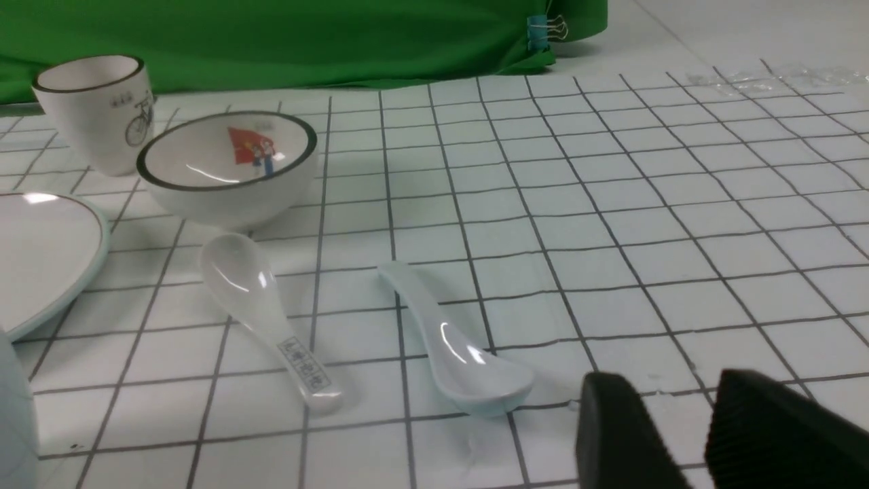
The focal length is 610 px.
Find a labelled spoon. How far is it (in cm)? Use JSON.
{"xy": [233, 263], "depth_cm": 35.8}
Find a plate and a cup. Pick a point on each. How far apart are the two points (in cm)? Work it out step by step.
Plate: pixel (52, 226), depth ~ 40.7 cm
Cup: pixel (91, 90), depth ~ 43.1 cm
Offset in the image plane ~ 9.7 cm
Depth offset = 43.1 - 40.7 = 2.4 cm
Total distance = sqrt(offset in the image plane**2 + depth offset**2) = sqrt(9.7**2 + 2.4**2) = 10.0 cm
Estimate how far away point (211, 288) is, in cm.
35.1
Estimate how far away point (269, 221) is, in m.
0.431
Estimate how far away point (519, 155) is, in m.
0.501
